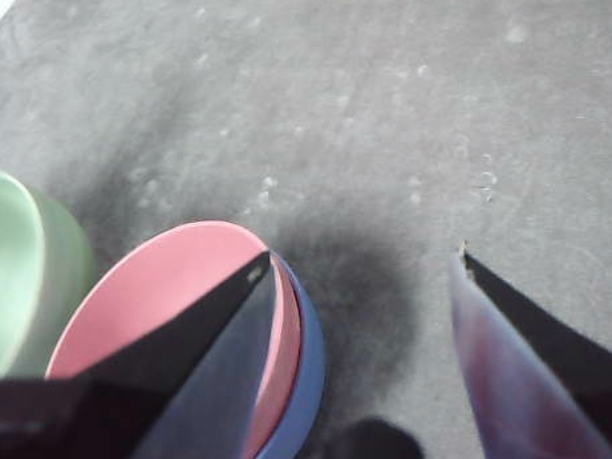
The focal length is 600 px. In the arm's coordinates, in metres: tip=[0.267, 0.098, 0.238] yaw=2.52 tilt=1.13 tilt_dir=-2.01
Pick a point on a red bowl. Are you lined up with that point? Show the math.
Red bowl: at (174, 292)
Spot straight below the gripper: below the image
Gap right in the image ≈ -0.189 m
Gap up in the image ≈ 0.120 m
Image right, in the arm's axes = (cos(yaw), sin(yaw)) = (cos(2.52), sin(2.52)) = (-0.813, 0.582)
Image up, in the arm's axes = (-sin(yaw), cos(yaw)) = (-0.582, -0.813)
Move = gap right * image right + gap up * image up = -0.189 * (-0.813, 0.582) + 0.120 * (-0.582, -0.813) = (0.084, -0.208) m
Target = tip + move = (0.267, 0.098) + (0.084, -0.208) = (0.351, -0.110) m
Distance to move = sqrt(0.084^2 + (-0.208)^2) = 0.224 m
Lined up (within 0.02 m)? 0.224 >= 0.02, so no
